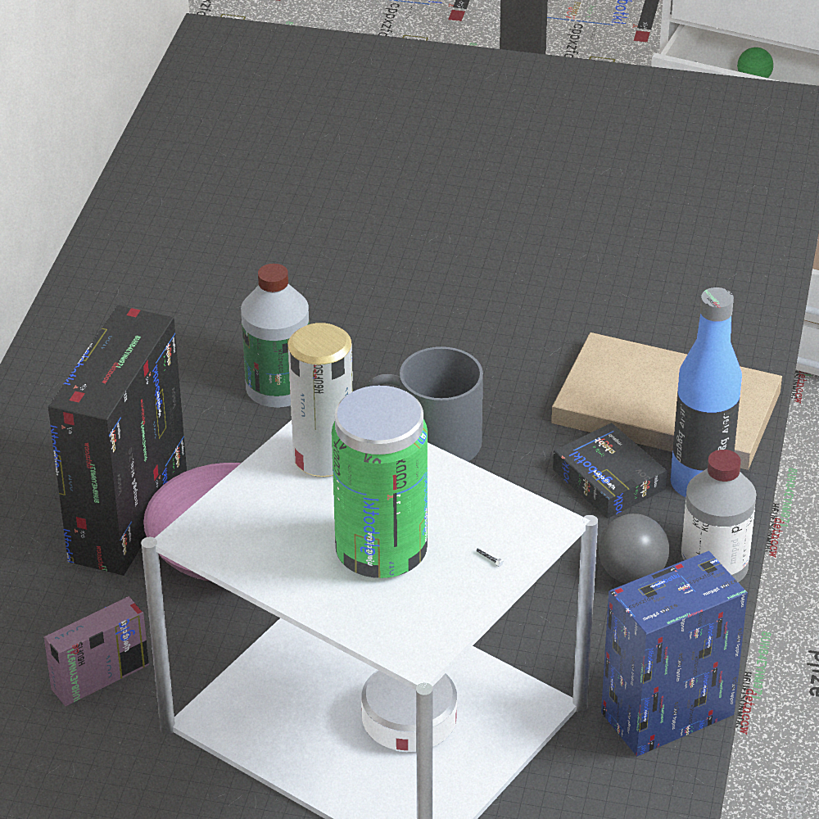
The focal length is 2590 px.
Input: In this picture, how far from the camera is the bottle at [270, 335]? Give it in metres.
Output: 2.59
Input: need distance the box at [609, 470] to the bottle at [270, 335]
Give it in metres.
Output: 0.37
Input: Please tell me the depth of the spot at [104, 590] as seen from the camera. Give it in metres.
Output: 2.46
